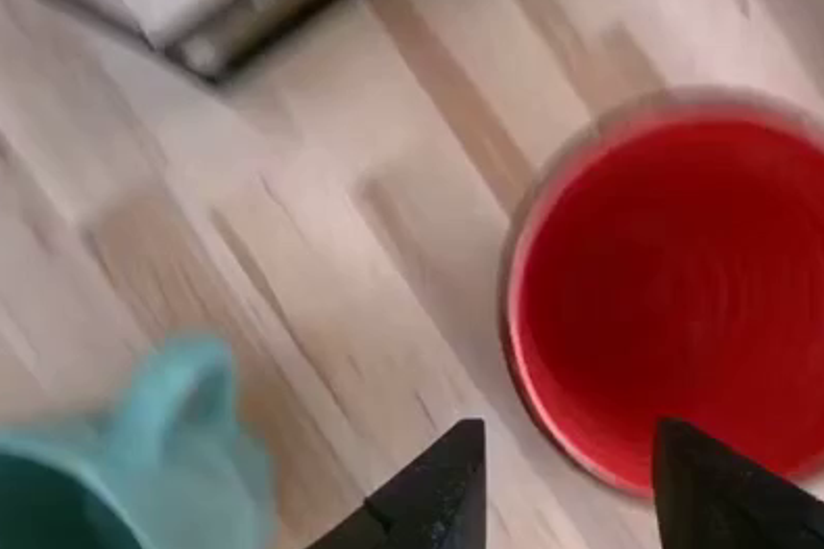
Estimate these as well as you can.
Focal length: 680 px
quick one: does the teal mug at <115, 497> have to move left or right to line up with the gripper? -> right
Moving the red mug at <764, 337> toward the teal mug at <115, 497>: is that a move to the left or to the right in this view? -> left
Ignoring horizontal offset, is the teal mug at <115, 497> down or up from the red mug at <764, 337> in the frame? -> down
